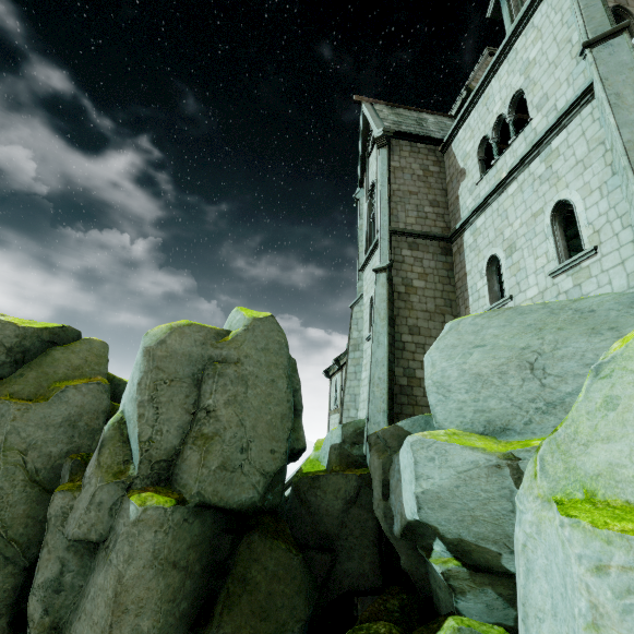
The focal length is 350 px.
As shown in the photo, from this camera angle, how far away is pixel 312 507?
1117 centimetres

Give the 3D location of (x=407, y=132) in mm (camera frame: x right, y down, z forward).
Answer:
(4823, -9776, 18447)

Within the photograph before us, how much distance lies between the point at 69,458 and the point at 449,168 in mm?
18320

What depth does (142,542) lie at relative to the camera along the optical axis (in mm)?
6739

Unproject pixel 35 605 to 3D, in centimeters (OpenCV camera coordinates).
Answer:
(-563, 577, 708)

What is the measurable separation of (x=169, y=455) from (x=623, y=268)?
1102cm

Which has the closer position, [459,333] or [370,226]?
[459,333]

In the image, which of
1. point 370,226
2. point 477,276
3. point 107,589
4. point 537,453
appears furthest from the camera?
point 370,226

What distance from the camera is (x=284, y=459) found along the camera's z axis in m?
9.21

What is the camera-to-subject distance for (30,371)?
9420 millimetres

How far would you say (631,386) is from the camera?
2.40 metres

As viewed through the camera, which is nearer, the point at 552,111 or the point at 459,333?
the point at 459,333

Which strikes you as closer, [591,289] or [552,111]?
[591,289]

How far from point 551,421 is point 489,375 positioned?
1375 mm

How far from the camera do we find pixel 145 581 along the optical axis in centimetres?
664

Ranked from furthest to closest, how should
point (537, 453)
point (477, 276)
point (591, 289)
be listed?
point (477, 276) > point (591, 289) > point (537, 453)

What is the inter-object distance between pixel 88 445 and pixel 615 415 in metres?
11.3

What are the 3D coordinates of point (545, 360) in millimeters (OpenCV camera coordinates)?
(4587, 877, 6927)

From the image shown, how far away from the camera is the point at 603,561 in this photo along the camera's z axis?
5.61ft

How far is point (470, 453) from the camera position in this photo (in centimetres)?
609

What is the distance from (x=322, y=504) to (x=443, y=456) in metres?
6.14

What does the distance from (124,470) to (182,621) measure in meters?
3.22

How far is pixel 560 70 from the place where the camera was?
33.4 feet
